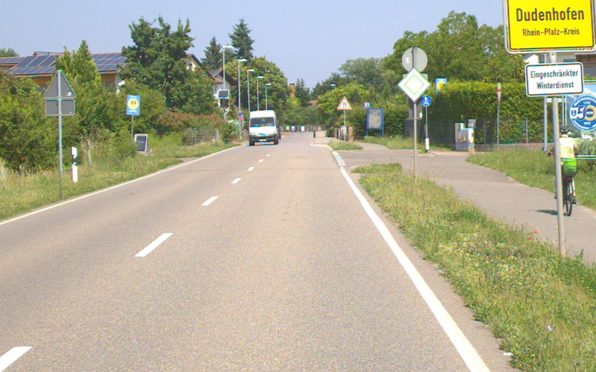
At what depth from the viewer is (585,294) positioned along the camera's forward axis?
47.1 ft

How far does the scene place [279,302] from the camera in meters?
14.8

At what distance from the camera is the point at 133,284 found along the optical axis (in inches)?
651

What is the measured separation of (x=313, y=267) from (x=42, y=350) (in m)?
6.96

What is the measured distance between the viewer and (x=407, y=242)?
72.5 ft

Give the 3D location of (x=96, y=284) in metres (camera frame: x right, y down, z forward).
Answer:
(-1.94, 0.94, 16.64)

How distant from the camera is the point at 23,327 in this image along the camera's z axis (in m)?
13.2

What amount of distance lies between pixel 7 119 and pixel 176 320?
142 feet

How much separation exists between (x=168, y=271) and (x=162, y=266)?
1.97 ft

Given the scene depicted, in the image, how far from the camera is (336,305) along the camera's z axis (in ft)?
47.8

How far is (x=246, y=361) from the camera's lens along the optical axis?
1117 centimetres

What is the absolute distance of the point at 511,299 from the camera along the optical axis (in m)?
13.6

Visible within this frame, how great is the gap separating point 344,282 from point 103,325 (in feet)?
13.3

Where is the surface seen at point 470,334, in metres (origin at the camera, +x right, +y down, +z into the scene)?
(1.26, 1.08, 12.59)

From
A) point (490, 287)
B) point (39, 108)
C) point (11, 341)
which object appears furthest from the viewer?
point (39, 108)

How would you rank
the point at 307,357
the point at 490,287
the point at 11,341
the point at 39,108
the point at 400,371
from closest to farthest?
the point at 400,371 < the point at 307,357 < the point at 11,341 < the point at 490,287 < the point at 39,108

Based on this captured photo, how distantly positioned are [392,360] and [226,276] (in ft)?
20.2

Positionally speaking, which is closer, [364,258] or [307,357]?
[307,357]

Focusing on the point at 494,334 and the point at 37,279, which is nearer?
the point at 494,334

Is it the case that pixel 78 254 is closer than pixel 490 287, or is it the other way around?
pixel 490 287

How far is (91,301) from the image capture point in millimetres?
15028

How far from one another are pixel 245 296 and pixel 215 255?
468 centimetres

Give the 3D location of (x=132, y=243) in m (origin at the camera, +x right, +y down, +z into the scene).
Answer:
(-2.13, 0.74, 22.25)
